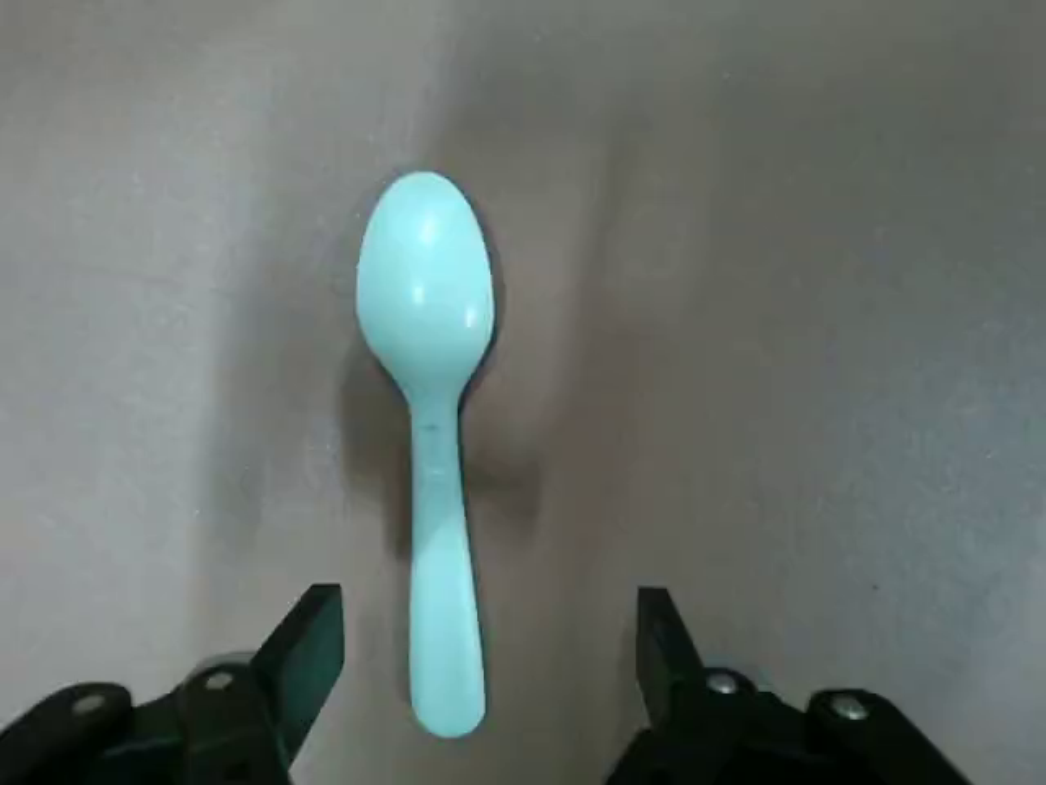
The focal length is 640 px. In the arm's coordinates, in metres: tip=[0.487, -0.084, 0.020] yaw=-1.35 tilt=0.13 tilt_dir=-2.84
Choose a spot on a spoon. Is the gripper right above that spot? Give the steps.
Spoon: at (429, 311)
Spot straight below the gripper: (497, 559)
Gap right in the picture ≈ -0.014 m
Gap up in the picture ≈ 0.071 m
Picture right, in the arm's axes = (cos(yaw), sin(yaw)) = (cos(-1.35), sin(-1.35)) = (0.219, -0.976)
Picture up, in the arm's axes = (-sin(yaw), cos(yaw)) = (0.976, 0.219)
Move = gap right * picture right + gap up * picture up = -0.014 * (0.219, -0.976) + 0.071 * (0.976, 0.219) = (0.066, 0.029) m
Target = tip + move = (0.487, -0.084) + (0.066, 0.029) = (0.553, -0.055) m
Length of the move = sqrt(0.066^2 + 0.029^2) = 0.072 m
Lined up (within 0.02 m)? 0.072 >= 0.02, so no
